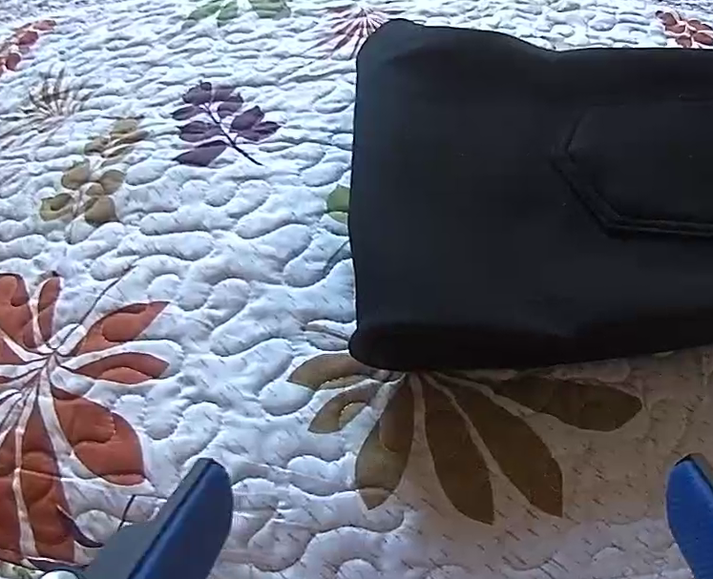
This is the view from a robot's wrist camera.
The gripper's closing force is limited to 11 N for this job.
**Question:** Camera-to-black pants near column 622, row 193 range? In cm, please. Tell me briefly.
**Answer:** Roughly 25.0 cm.

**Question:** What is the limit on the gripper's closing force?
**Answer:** The closing force is limited to 11 N.

**Question:** Compare the point at column 380, row 1 with the point at column 414, row 258: which one is closer to the camera? Answer in a sentence.
**Answer:** The point at column 414, row 258 is the nearer one.

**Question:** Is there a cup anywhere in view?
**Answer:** No, there is no cup in view.

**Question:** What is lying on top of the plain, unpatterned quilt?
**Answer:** Folded black clothing, but the quilt is leaf-patterned.

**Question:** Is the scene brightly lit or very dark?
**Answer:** Brightly lit.

